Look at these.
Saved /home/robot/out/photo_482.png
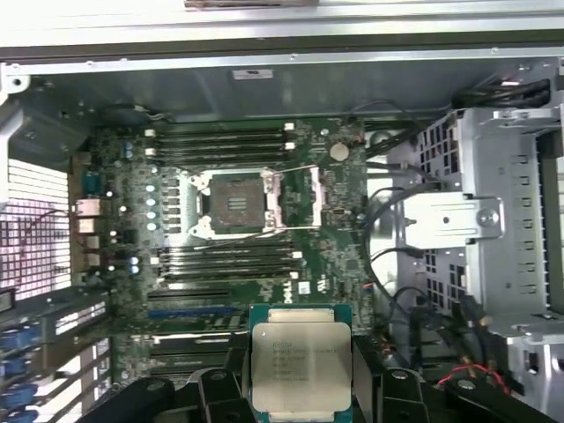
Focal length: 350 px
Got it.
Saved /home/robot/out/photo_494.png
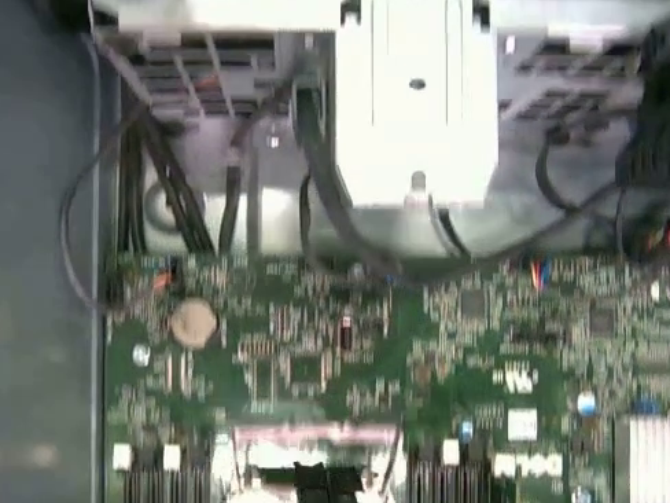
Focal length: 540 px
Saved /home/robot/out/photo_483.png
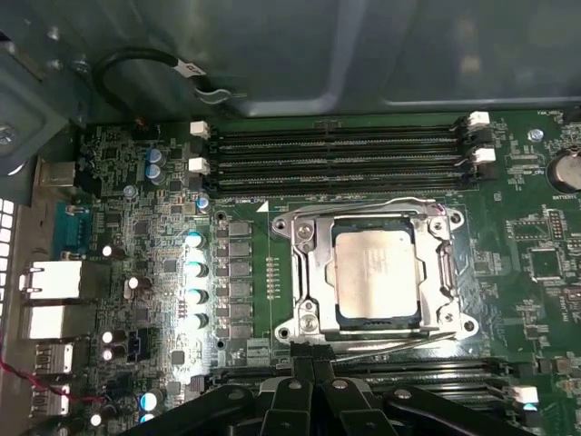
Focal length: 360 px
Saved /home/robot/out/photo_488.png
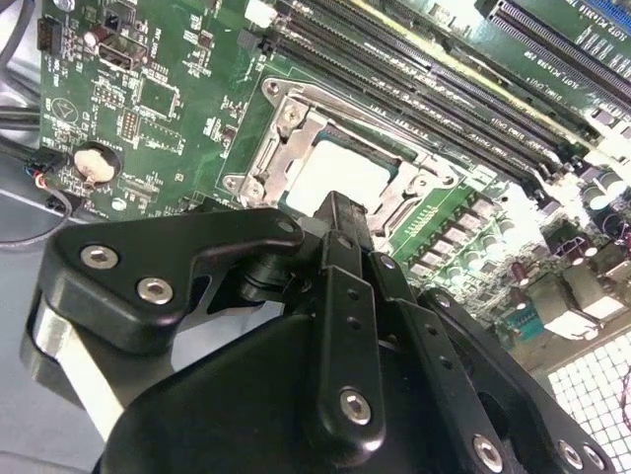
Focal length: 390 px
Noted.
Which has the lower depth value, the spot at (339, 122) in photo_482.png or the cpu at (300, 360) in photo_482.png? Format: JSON {"answer": "cpu at (300, 360) in photo_482.png"}
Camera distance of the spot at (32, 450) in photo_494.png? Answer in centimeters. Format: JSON {"answer_cm": 17.0}
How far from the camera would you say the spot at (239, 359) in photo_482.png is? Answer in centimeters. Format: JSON {"answer_cm": 12.5}
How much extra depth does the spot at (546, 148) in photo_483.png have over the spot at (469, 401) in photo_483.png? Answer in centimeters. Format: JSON {"answer_cm": 3.1}
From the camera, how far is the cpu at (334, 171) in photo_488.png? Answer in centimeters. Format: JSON {"answer_cm": 18.8}
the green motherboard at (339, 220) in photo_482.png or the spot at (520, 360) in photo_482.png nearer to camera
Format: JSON {"answer": "spot at (520, 360) in photo_482.png"}
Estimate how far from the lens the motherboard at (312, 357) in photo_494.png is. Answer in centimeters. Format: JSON {"answer_cm": 24.0}
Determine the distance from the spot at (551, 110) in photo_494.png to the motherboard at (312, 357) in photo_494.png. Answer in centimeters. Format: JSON {"answer_cm": 15.2}
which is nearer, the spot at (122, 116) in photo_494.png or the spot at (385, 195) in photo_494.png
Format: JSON {"answer": "spot at (385, 195) in photo_494.png"}
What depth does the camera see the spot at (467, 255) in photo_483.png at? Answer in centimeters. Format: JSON {"answer_cm": 19.2}
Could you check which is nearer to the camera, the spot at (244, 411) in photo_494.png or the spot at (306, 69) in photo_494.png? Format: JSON {"answer": "spot at (306, 69) in photo_494.png"}
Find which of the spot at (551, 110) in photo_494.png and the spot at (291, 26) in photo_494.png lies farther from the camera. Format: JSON {"answer": "spot at (551, 110) in photo_494.png"}
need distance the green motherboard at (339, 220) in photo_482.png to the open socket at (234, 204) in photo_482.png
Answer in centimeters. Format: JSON {"answer_cm": 11.6}
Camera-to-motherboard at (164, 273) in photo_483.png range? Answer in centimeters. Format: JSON {"answer_cm": 19.1}
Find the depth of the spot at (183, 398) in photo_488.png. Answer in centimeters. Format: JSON {"answer_cm": 6.0}
